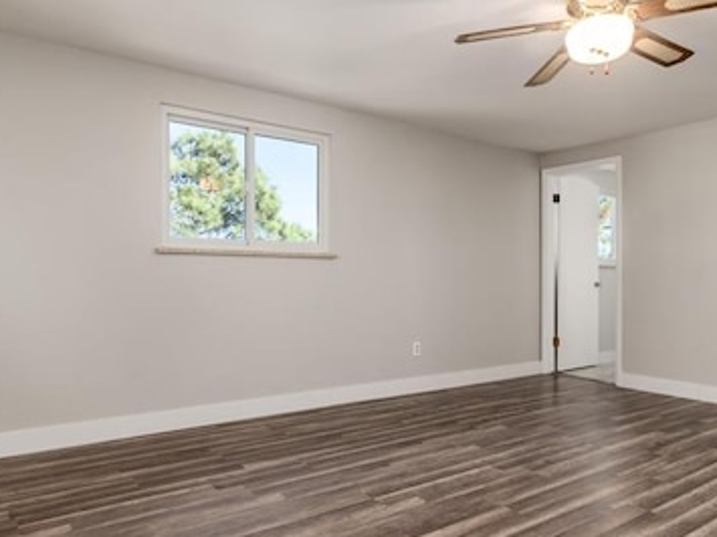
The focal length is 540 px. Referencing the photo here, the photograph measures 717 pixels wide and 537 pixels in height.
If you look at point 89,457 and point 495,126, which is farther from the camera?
point 495,126

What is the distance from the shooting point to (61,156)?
3530 millimetres

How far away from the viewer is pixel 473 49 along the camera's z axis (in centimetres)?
332

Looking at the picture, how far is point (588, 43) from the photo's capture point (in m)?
2.34

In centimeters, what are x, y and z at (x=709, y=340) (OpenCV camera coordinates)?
(309, 63, 447)

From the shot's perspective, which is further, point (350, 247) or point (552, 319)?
point (552, 319)

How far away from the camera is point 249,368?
4.11 meters

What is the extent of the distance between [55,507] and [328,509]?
4.00 ft

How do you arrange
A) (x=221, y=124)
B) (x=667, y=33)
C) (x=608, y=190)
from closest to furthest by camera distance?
(x=667, y=33), (x=221, y=124), (x=608, y=190)

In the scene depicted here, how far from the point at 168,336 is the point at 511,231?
365cm

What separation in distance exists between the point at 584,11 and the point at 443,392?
343cm

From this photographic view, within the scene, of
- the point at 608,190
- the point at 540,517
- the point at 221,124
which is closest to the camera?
the point at 540,517

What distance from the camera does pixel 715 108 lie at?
4.21m

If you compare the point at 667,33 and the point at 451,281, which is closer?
the point at 667,33

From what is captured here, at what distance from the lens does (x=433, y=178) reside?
204 inches

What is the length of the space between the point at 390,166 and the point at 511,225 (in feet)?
5.53

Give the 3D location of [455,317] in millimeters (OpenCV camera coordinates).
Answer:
(976, 496, 5282)

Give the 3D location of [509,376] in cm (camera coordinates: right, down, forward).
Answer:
(163, 116, 563)

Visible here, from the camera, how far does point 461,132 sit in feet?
17.2

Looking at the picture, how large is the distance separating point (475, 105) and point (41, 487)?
12.6ft

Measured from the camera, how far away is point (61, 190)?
3.52 metres

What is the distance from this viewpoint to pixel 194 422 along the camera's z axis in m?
3.86

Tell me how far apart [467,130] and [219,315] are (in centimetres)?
287
